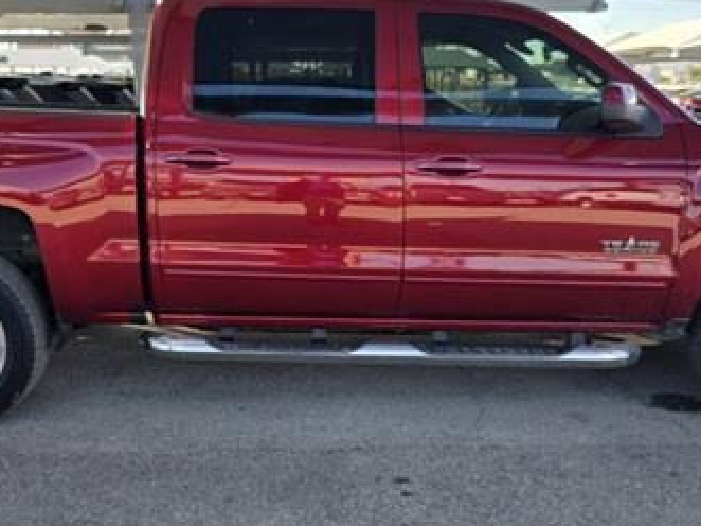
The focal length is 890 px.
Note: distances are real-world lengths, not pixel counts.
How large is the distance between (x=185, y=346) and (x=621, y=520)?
6.70 ft

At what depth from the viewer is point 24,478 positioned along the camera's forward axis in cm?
369

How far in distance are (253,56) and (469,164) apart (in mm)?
1116

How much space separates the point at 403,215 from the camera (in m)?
4.06

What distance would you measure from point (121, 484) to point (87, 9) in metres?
13.4

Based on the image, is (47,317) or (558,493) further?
(47,317)

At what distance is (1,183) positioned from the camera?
13.1 feet

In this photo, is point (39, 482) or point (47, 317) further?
point (47, 317)

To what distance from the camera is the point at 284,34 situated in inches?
164

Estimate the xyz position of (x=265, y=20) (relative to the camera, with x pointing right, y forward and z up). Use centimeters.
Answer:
(-40, 418, 113)

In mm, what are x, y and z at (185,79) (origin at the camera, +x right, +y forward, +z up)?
(-764, 4105, 843)

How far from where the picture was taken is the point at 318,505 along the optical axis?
3.48m

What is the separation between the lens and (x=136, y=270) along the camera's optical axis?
411cm

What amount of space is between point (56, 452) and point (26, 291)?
0.77 metres

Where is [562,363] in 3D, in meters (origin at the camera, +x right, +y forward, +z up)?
(1.00, 4.19, -0.48)

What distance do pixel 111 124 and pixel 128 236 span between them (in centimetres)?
51

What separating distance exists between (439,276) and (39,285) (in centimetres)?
199

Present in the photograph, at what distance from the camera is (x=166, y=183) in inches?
158

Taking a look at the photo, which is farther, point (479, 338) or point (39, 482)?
point (479, 338)

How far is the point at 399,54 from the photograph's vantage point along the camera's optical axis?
4.15 metres

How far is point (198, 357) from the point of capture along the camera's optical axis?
413cm
